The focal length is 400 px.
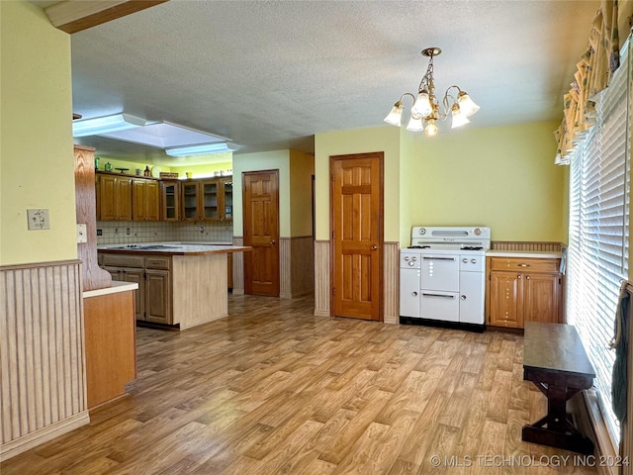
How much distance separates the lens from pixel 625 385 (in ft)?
4.87

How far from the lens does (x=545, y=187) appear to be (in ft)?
15.2

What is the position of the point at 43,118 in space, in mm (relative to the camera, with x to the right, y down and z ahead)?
(-1488, -649, 2156)

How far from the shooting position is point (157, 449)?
213 centimetres

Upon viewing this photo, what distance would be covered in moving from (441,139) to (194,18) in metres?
3.70

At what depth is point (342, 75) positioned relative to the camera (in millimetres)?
3096

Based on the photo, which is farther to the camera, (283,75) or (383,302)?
(383,302)

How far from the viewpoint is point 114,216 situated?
7000 mm

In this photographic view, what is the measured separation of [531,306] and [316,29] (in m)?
3.59

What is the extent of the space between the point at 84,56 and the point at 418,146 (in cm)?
389

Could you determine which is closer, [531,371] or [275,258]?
[531,371]

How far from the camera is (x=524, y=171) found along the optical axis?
4707mm

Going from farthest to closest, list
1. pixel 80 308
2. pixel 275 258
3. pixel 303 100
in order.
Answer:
pixel 275 258, pixel 303 100, pixel 80 308

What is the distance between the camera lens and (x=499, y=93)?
3.51 m

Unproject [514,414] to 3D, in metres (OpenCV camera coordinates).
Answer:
(1.26, 1.12, 2.52)

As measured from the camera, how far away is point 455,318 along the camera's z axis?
177 inches

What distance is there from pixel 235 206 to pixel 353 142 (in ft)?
9.12

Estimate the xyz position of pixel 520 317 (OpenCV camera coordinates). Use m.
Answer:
(2.22, 0.87, 4.31)

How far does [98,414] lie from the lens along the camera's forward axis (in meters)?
2.54

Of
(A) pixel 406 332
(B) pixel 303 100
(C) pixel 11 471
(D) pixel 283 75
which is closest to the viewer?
(C) pixel 11 471

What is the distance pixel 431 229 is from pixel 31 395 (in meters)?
4.33

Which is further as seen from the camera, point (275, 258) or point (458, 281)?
point (275, 258)

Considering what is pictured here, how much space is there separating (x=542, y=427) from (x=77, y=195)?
3260 mm
